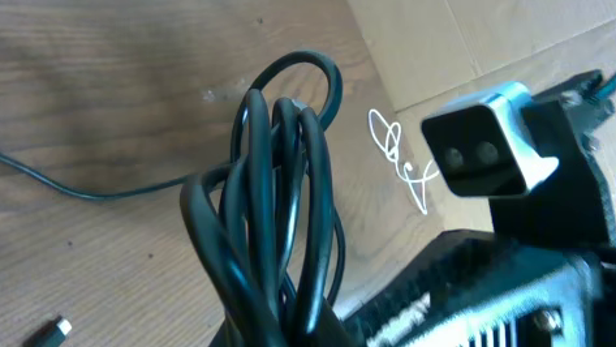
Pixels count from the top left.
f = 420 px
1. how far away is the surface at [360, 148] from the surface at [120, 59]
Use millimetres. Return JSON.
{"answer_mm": 414}
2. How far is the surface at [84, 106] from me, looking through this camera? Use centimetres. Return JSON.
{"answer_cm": 28.6}
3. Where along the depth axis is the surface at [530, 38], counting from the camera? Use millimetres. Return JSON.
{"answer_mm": 742}
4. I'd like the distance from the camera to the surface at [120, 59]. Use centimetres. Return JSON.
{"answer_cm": 32.5}
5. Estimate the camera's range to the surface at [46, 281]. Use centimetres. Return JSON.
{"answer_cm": 23.1}
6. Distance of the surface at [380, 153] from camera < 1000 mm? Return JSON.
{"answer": true}
